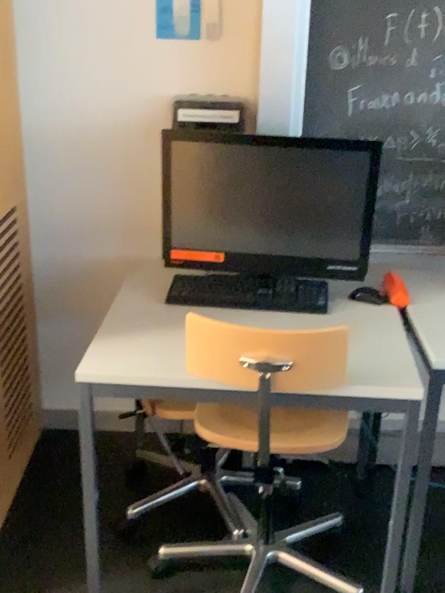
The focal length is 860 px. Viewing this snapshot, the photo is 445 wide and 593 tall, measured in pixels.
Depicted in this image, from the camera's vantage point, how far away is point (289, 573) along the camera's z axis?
2307 mm

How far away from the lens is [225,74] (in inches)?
109

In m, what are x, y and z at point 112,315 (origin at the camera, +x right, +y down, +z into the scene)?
(-0.29, 0.05, 2.28)

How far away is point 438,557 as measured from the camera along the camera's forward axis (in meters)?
2.48

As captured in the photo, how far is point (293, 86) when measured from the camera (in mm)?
2535

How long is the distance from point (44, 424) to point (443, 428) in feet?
4.90

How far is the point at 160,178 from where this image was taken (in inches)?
95.6

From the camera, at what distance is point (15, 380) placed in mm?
2721

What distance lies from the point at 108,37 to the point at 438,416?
1771 millimetres

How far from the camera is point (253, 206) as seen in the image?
2.41m

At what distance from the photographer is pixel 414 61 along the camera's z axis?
261cm

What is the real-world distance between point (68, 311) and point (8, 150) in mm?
695

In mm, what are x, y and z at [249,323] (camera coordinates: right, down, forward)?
(62, 63, 1967)

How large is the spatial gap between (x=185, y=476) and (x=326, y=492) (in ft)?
1.56

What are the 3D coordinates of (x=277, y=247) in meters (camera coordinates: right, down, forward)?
(0.16, -0.14, 2.44)

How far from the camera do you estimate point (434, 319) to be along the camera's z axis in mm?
2351
